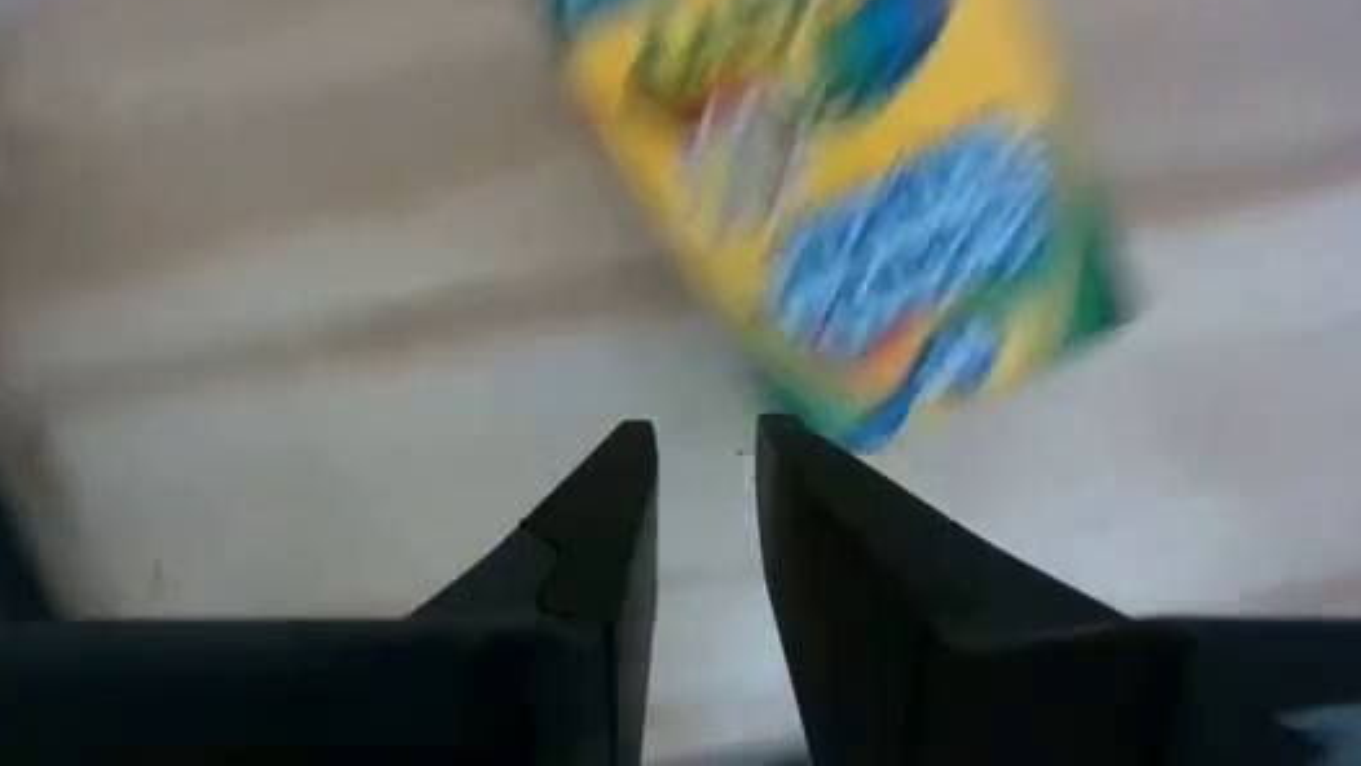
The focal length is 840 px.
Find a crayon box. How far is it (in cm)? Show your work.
Position in the image: (842, 120)
Edge pixels: (642, 202), (1048, 46)
Span in pixels = √((1048 - 642)² + (202 - 46)²) = 435 px
Actual span ≈ 7.5 cm
Depth = focal length · actual span / span in pixels = 840 · 7.5 / 435 = 14.5 cm
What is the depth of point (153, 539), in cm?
20.5
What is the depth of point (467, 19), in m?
0.165
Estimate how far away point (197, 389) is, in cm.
19.1
